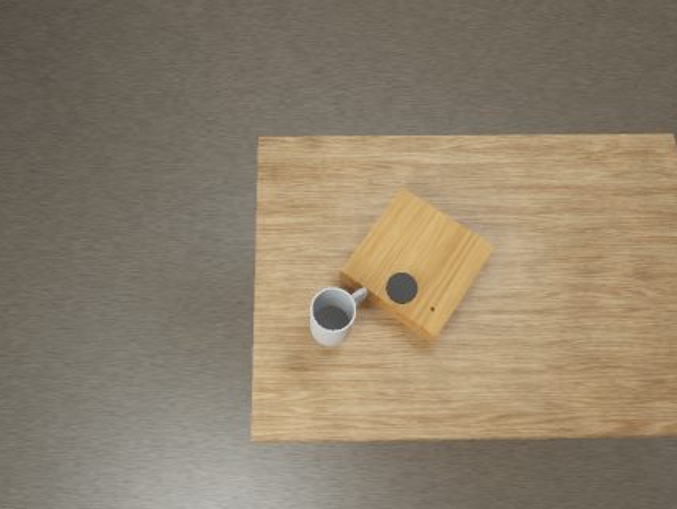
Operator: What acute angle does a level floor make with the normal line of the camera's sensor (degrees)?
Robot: about 71°
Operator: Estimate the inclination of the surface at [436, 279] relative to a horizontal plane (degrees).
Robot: about 0°
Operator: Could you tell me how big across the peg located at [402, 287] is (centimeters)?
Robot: about 5cm
